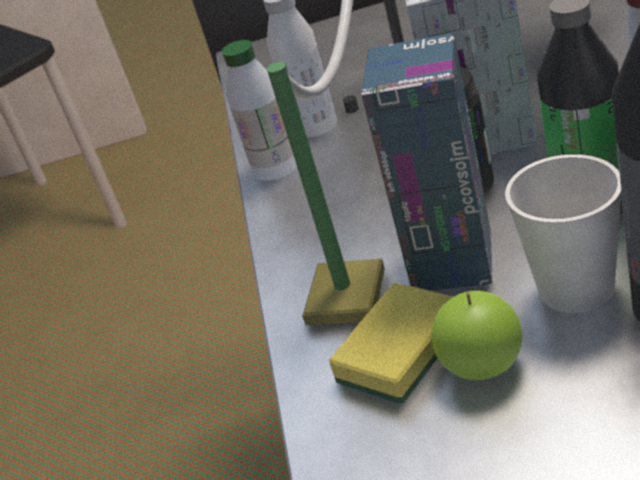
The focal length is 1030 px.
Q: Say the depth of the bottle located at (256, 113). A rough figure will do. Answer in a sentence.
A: The depth is 101 centimetres.
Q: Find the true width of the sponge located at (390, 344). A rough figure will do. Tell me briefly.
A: Probably around 7 centimetres.
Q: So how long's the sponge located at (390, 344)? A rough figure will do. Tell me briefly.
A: Looks like 10 centimetres.
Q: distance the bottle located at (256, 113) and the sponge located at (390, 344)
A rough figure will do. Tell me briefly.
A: 33 centimetres or so.
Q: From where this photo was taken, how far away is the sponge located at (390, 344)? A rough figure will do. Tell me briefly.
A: Close to 77 centimetres.
